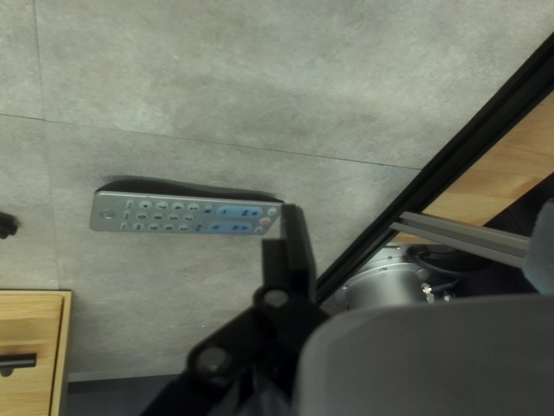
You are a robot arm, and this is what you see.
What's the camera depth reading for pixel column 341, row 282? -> around 529 millimetres
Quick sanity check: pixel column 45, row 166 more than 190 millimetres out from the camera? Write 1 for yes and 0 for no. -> 1
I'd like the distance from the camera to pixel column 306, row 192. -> around 370 millimetres
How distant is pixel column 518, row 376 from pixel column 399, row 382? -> around 20 millimetres
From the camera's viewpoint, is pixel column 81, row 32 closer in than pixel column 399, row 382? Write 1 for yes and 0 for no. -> 0
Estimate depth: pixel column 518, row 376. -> around 71 millimetres
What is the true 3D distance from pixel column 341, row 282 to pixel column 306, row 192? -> around 201 millimetres
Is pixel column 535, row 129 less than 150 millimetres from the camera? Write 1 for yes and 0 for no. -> 0
